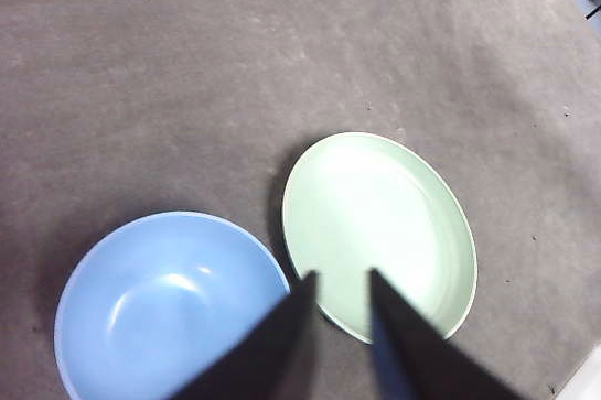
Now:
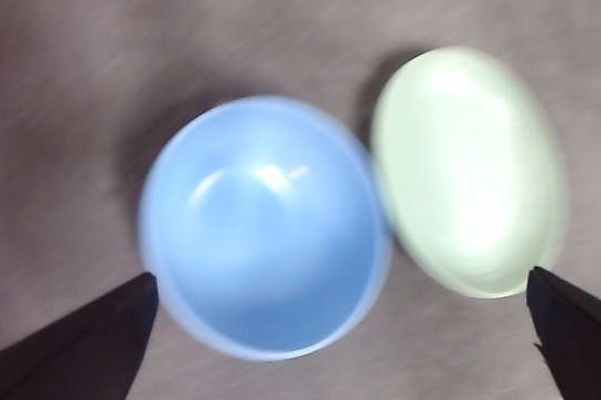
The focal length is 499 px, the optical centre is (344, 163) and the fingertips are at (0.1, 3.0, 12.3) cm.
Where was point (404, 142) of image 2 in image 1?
[315, 223]
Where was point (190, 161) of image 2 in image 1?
[99, 285]
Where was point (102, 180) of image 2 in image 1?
[30, 316]
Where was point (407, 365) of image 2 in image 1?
out of view
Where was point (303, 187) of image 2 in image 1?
[217, 286]
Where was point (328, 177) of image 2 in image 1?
[238, 271]
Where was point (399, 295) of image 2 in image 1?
[334, 367]
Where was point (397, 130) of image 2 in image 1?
[307, 213]
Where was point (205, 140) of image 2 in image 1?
[112, 261]
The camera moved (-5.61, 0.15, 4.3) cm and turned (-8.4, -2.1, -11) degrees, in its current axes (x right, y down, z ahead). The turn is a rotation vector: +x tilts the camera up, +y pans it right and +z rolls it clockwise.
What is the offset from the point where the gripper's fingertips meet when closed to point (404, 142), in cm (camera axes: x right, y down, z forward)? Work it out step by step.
Same point in image 1: (315, 223)
Lens distortion: small
With the camera's turn undone = (315, 223) rotated by (8.4, 2.1, 11) degrees = (330, 145)
Disparity in x = 330 - 404 = -74 px
Pixels from centre = 330 - 344 = -14 px
Depth = (focal length × move right - pixels from centre × move ahead) / disparity = (499 × (-5.61) - (-14) × 4.3) / (-74) = (-2799.39 - (-60.2)) / (-74) = -2739.19 / (-74) = 37.0 cm
Right of the camera = (x - centre x) × depth / focal length = (404 - 344) × 37.0 / 499 = 4.4 cm
Down from the camera = (y - centre y) × depth / focal length = (142 - 163) × 37.0 / 499 = -1.6 cm
From the fingertips = (right, down, depth) - fingertips = (4.4, -1.6, 37.0) - (0.1, 3.0, 12.3) = (4.3, -4.6, 24.7) cm
Between the fingers? no
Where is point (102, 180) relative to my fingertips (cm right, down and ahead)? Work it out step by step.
Same point in image 1: (30, 316)
Lens distortion: small
With the camera's turn undone = (30, 316) rotated by (8.4, 2.1, 11) degrees = (47, 180)
Disparity in x = 47 - 102 = -55 px
Pixels from centre = 47 - 344 = -297 px
Depth = (focal length × move right - pixels from centre × move ahead) / disparity = (499 × (-5.61) - (-297) × 4.3) / (-55) = (-2799.39 - (-1277.1)) / (-55) = -1522.29 / (-55) = 27.7 cm
Right of the camera = (x - centre x) × depth / focal length = (102 - 344) × 27.7 / 499 = -13.4 cm
Down from the camera = (y - centre y) × depth / focal length = (180 - 163) × 27.7 / 499 = 0.9 cm
From the fingertips = (right, down, depth) - fingertips = (-13.4, 0.9, 27.7) - (0.1, 3.0, 12.3) = (-13.5, -2.1, 15.4) cm
Between the fingers? no
